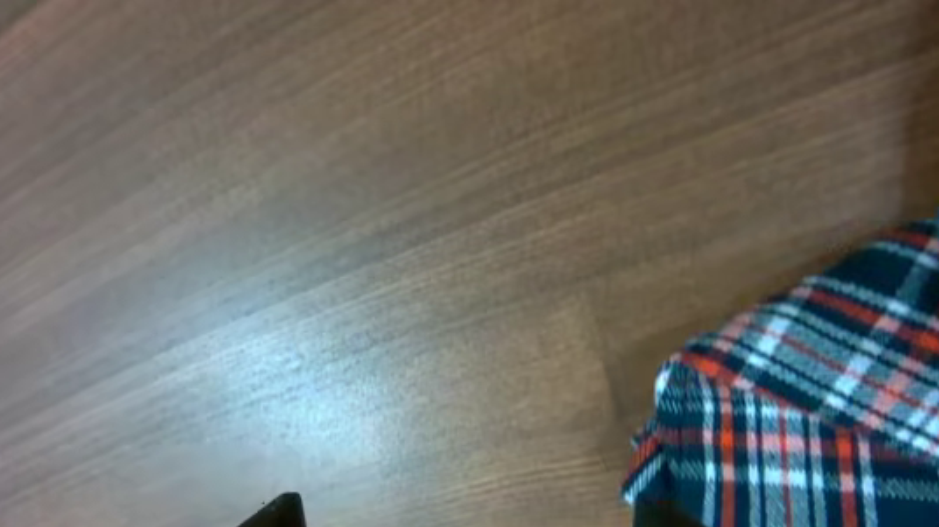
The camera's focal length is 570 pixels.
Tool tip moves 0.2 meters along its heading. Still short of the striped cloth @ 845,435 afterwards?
no
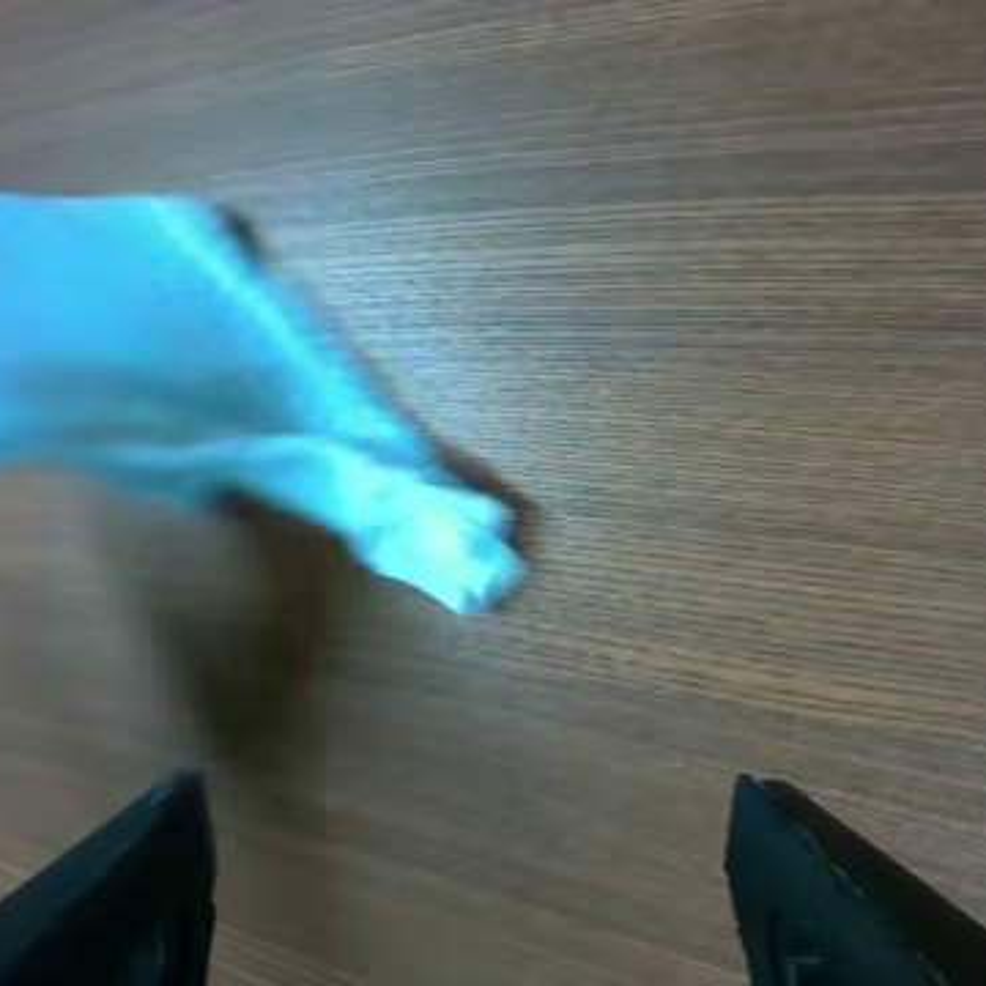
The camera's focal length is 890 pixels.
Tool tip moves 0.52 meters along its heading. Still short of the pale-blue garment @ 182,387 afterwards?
no
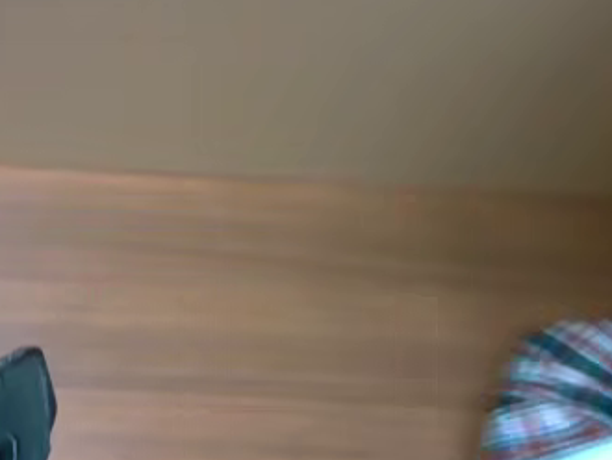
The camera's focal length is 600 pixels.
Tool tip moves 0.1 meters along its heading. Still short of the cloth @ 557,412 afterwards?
yes
